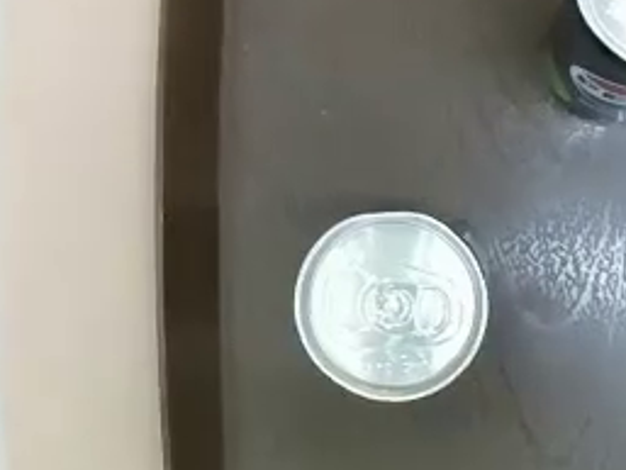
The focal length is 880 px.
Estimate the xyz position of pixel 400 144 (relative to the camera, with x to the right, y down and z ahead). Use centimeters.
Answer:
(3.4, -3.7, 35.3)

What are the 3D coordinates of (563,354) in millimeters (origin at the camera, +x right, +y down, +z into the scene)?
(101, 47, 342)

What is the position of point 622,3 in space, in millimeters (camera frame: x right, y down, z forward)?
(81, -65, 225)

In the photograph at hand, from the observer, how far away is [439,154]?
1.149 ft

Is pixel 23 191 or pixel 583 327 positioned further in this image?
pixel 23 191

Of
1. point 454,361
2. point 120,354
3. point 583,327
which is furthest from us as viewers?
point 120,354

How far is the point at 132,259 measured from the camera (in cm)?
37.5

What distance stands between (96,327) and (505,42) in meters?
0.209

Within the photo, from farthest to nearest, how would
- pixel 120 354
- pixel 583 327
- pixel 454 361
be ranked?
pixel 120 354 → pixel 583 327 → pixel 454 361

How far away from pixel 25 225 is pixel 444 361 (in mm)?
226

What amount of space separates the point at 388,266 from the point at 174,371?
0.483 ft

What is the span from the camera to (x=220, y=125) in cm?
36.6

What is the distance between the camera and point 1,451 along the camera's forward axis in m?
0.392

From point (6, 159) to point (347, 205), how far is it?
0.157 m

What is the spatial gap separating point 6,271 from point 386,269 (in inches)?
8.62

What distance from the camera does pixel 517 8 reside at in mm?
344

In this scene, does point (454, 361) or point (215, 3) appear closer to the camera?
point (454, 361)

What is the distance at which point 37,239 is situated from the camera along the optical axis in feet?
1.257

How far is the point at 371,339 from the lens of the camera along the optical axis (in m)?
0.239

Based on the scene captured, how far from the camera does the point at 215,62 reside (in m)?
0.364

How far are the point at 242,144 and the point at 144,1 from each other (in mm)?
79

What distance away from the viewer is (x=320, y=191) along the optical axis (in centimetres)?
36.0

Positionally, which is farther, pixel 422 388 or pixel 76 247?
pixel 76 247
